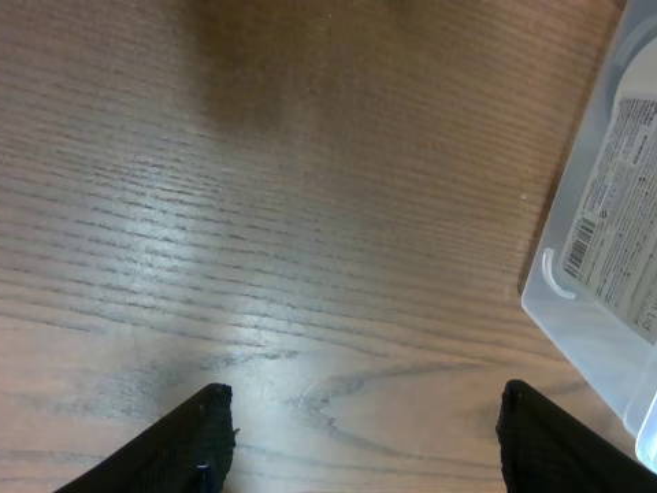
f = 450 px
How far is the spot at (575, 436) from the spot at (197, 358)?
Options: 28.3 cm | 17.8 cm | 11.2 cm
17.8 cm
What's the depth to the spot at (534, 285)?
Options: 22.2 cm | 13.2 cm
22.2 cm
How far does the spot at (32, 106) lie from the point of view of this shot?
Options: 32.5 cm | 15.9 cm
15.9 cm
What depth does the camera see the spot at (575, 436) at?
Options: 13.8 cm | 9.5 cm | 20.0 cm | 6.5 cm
6.5 cm
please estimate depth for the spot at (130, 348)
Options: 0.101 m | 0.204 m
0.204 m
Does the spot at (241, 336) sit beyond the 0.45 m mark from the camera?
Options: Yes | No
No
